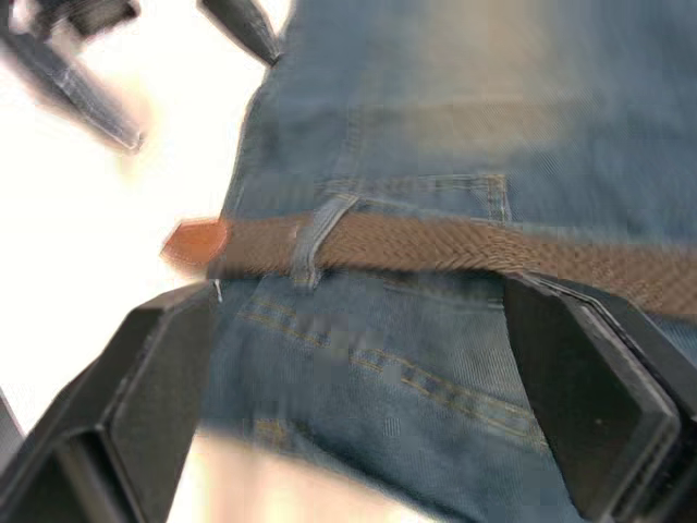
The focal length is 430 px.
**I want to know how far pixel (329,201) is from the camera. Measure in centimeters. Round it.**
I'd say 23 cm.

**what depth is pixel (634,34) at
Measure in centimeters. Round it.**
Somewhere near 25 cm.

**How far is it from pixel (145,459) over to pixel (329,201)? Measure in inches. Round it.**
~7 in

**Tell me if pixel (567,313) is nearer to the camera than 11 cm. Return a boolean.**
True

